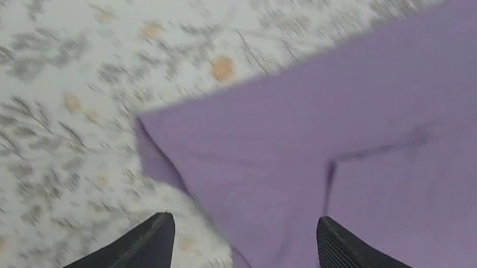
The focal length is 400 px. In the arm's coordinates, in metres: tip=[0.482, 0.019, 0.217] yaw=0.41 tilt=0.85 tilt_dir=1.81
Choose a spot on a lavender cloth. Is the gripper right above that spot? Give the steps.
Lavender cloth: pixel (427, 134)
Where the gripper would land: (200, 187)
Error right in the image ~ 0.219 m
Error up in the image ~ 0.050 m
Image right, in the arm's axes = (cos(yaw), sin(yaw)) = (cos(0.41), sin(0.41)) = (0.917, 0.399)
Image up, in the arm's axes = (-sin(yaw), cos(yaw)) = (-0.399, 0.917)
Move = error right * image right + error up * image up = 0.219 * (0.917, 0.399) + 0.050 * (-0.399, 0.917) = (0.181, 0.133) m
Goal = tip + move = (0.482, 0.019) + (0.181, 0.133) = (0.663, 0.152) m
Distance to move = sqrt(0.181**2 + 0.133**2) = 0.225 m
Lined up (within 0.02 m)? 0.225 >= 0.02, so no
